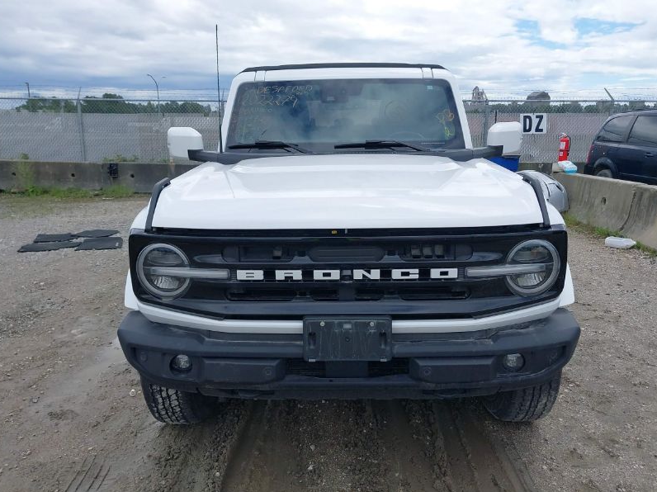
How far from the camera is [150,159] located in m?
14.5

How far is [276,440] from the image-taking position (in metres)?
3.14

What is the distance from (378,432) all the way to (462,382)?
92cm

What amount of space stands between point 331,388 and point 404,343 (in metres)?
0.37

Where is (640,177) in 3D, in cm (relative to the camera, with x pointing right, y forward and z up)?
(487, 899, 106)

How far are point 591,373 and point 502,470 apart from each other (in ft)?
4.84

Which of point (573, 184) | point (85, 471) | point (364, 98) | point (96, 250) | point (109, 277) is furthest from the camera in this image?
point (573, 184)

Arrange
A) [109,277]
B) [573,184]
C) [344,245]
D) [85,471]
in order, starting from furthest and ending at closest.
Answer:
[573,184]
[109,277]
[85,471]
[344,245]

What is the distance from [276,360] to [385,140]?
1.91 m

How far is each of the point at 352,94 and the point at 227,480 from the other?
8.81 ft

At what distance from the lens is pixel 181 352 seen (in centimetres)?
247

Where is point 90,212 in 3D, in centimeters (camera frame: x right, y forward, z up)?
(-432, 1039, 61)

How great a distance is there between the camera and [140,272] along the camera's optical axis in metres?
2.55

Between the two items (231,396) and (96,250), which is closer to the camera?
(231,396)

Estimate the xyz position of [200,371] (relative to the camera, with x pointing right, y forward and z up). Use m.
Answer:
(-0.56, 2.50, -0.55)

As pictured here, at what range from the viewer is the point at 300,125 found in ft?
13.2

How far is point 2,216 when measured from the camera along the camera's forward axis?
9.95 m

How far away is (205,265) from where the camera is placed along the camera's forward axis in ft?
8.23

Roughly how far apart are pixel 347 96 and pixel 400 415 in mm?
2216

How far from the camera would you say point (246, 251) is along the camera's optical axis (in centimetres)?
251

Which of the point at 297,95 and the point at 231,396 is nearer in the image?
the point at 231,396

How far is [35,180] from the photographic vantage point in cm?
1232

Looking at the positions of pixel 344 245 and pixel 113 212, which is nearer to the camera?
pixel 344 245
